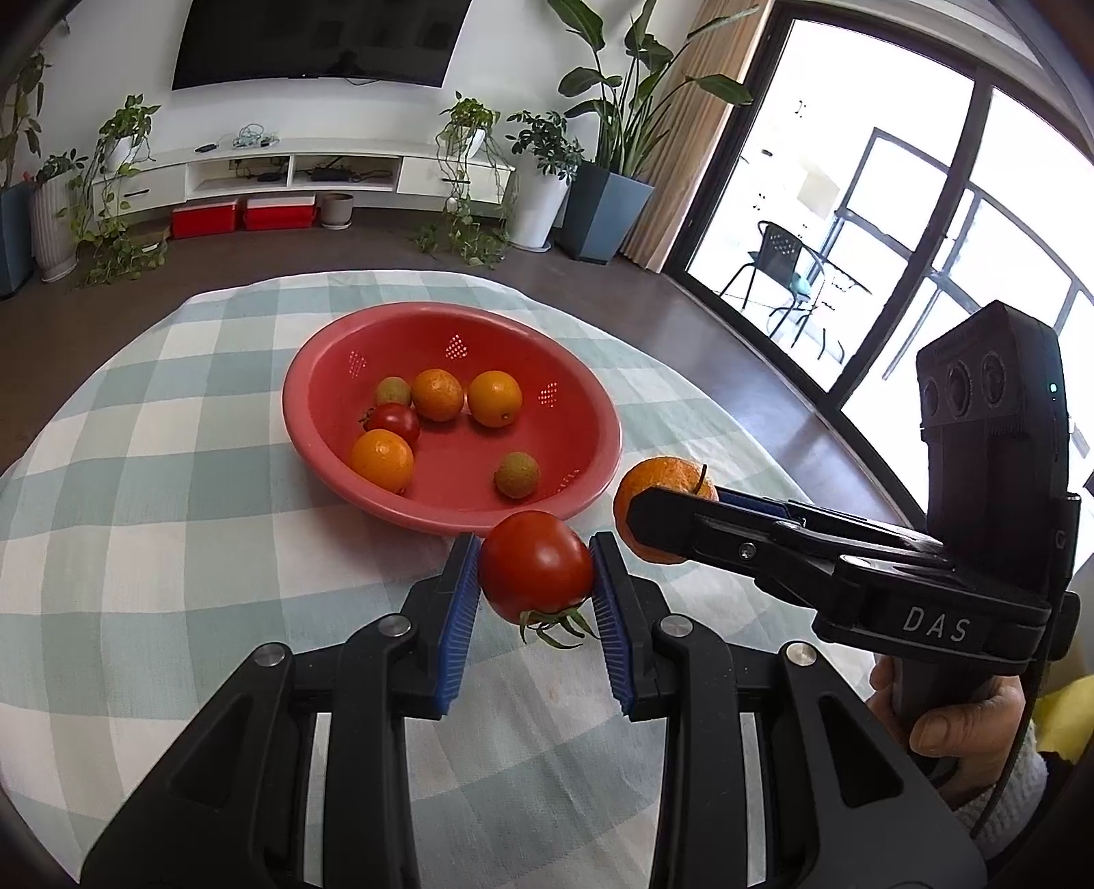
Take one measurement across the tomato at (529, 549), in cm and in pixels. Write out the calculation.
True size ≈ 2.8 cm
Edge pixels: (520, 512), (545, 613)
Size in pixels = √((545 - 520)² + (613 - 512)²) = 104 px
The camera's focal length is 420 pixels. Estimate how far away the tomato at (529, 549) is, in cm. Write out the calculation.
Distance from the camera = focal length × true size / size in pixels = 420 × 2.8 / 104 = 11.3 cm
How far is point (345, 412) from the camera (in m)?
0.250
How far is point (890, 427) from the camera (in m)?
1.555
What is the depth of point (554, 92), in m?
1.677
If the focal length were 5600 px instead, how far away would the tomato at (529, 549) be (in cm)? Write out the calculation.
Distance from the camera = focal length × true size / size in pixels = 5600 × 2.8 / 104 = 150.8 cm
